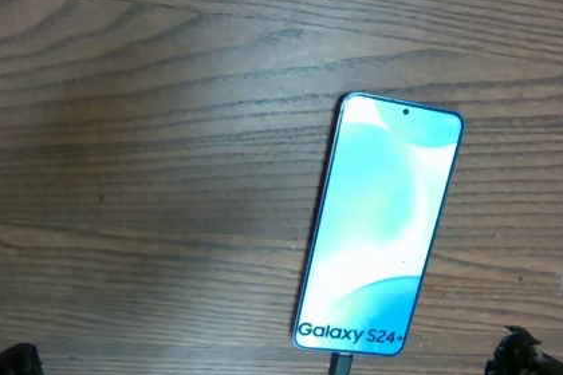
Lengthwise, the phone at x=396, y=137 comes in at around 15.6 centimetres.
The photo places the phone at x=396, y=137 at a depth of 24.7 centimetres.
